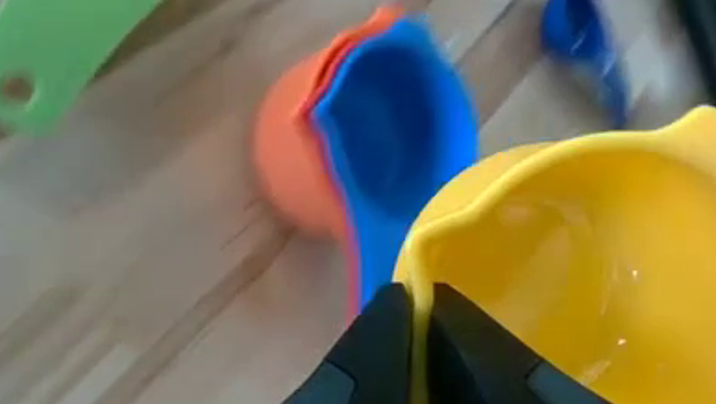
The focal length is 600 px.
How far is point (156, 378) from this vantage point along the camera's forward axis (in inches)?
8.84

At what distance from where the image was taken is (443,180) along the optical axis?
0.246 metres

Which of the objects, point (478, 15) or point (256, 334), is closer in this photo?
point (256, 334)

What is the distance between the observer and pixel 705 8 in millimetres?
524

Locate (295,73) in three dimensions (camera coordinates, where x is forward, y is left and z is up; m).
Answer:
(0.241, 0.025, 0.051)

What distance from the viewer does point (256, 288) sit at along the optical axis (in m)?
0.253

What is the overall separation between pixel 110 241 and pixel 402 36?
132mm

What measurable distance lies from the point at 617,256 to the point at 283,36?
0.618 feet

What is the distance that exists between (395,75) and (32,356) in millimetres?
165

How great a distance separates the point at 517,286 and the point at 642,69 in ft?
1.382

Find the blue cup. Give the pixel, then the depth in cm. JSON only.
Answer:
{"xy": [395, 121], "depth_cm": 25.2}

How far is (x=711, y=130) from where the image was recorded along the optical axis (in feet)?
0.345

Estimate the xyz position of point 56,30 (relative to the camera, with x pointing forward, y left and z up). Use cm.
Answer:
(18.6, 9.3, 5.3)

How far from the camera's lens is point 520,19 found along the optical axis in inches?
15.05

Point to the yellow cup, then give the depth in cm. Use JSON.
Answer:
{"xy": [611, 306], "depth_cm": 13.2}

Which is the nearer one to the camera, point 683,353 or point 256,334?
point 683,353

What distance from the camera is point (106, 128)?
0.220 m

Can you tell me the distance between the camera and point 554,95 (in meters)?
0.400

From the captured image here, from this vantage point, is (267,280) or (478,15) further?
(478,15)
